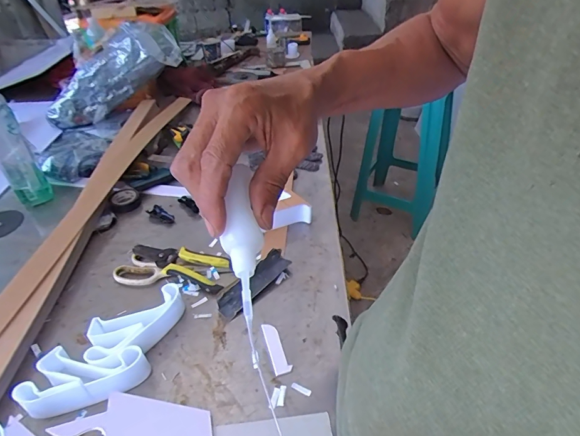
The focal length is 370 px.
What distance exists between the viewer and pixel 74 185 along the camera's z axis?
80.6 cm

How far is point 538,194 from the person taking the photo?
178 mm

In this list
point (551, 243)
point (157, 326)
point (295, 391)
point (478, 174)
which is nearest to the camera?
point (551, 243)

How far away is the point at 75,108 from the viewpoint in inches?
38.77

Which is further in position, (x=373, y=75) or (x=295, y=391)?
(x=295, y=391)

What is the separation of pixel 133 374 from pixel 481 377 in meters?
0.401

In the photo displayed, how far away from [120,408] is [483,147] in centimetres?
44.6

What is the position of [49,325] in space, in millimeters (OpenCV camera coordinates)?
(-350, 155, 545)

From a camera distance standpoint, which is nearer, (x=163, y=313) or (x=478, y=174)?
(x=478, y=174)

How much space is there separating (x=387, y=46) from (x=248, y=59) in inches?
46.30

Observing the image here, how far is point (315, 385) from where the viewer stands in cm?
45.6

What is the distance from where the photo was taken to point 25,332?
0.526 metres

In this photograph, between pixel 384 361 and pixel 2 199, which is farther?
pixel 2 199

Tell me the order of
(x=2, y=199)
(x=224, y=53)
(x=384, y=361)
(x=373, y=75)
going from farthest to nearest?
(x=224, y=53) > (x=2, y=199) > (x=373, y=75) > (x=384, y=361)

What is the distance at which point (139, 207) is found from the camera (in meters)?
0.745

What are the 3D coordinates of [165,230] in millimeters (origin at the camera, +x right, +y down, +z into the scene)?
(-233, 23, 700)

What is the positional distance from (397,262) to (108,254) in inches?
50.19

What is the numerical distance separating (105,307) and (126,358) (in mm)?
140

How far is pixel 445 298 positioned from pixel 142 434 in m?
0.364

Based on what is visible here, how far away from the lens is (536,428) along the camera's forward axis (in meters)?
0.181

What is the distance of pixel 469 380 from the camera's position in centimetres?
20.5

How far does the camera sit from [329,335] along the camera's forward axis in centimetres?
51.1

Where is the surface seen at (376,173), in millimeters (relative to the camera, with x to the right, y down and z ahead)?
(468, -239, 2025)
